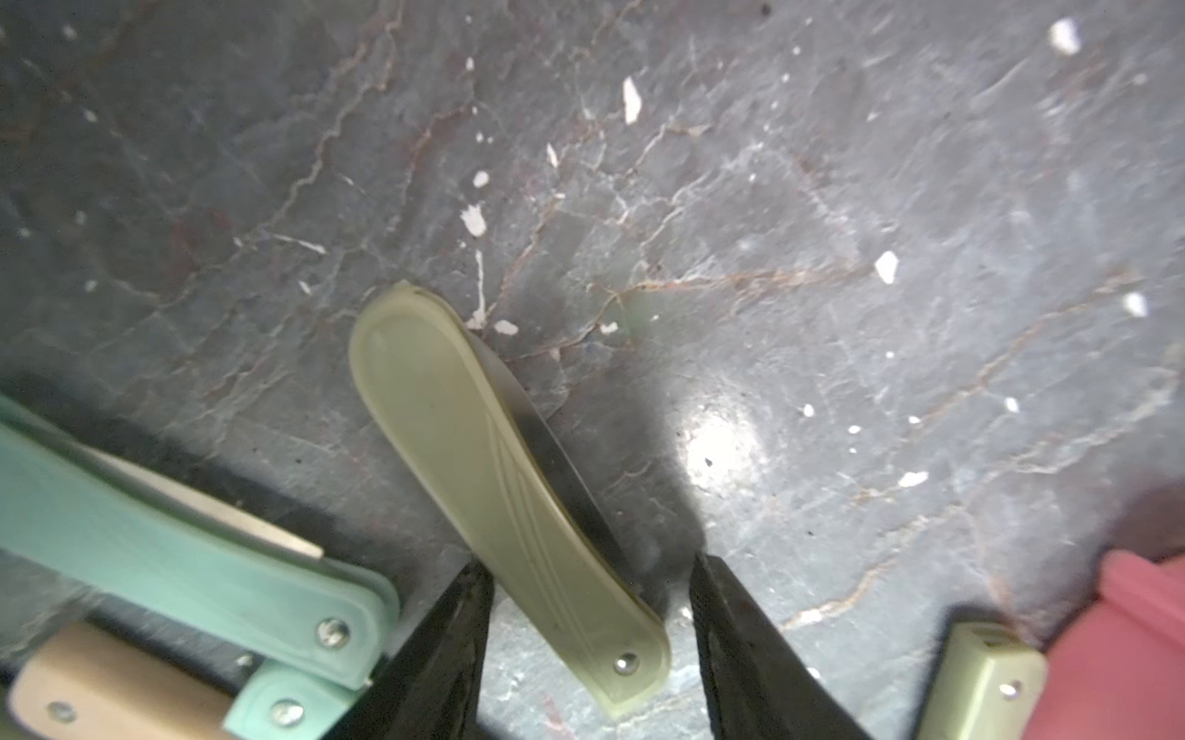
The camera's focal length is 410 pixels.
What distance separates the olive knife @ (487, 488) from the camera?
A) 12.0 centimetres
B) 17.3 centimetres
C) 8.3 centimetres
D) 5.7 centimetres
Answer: C
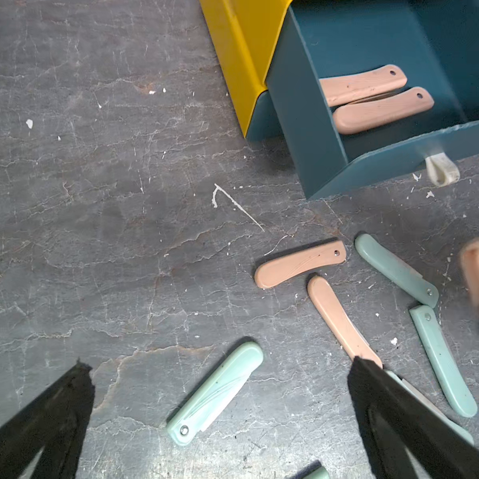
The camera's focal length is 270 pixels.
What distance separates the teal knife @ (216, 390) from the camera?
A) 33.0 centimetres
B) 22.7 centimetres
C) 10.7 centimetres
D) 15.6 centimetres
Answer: B
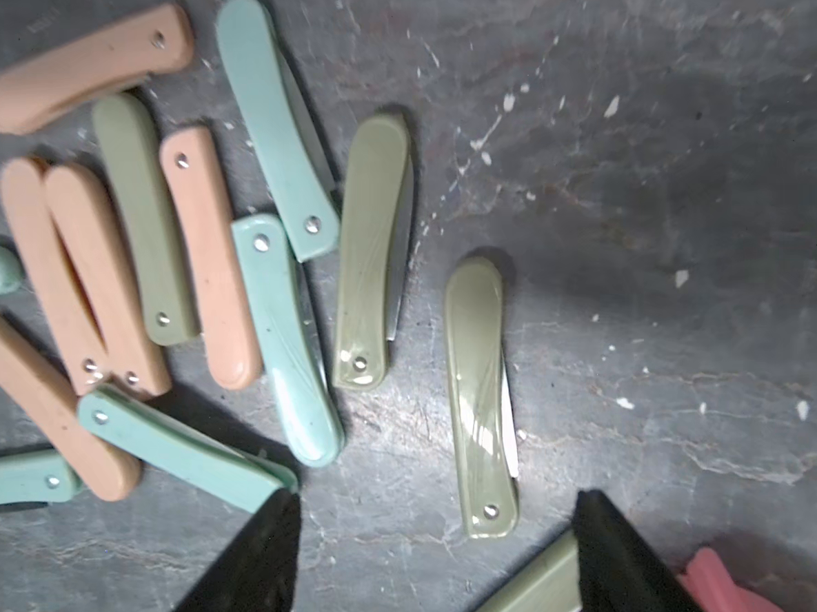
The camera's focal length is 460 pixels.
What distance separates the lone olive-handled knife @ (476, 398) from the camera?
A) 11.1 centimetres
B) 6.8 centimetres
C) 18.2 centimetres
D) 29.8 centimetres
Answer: C
